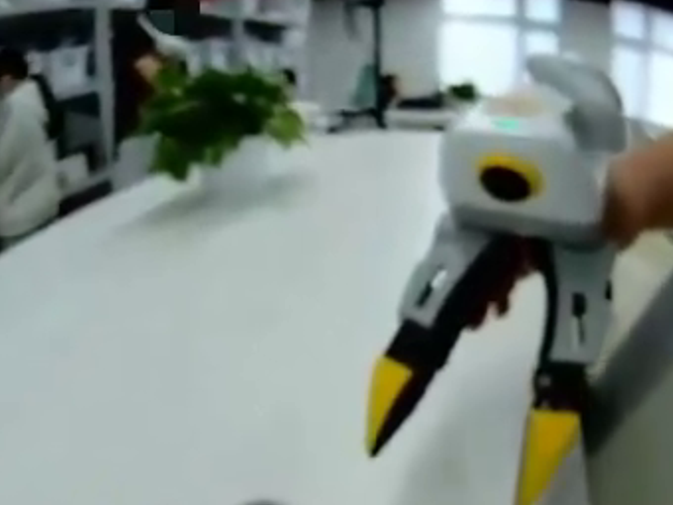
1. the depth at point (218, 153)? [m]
0.76 metres
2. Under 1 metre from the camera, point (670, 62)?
no
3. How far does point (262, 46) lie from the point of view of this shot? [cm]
363 centimetres
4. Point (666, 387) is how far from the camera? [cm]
20 centimetres
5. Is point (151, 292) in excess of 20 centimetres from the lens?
yes
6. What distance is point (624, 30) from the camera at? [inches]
138 inches
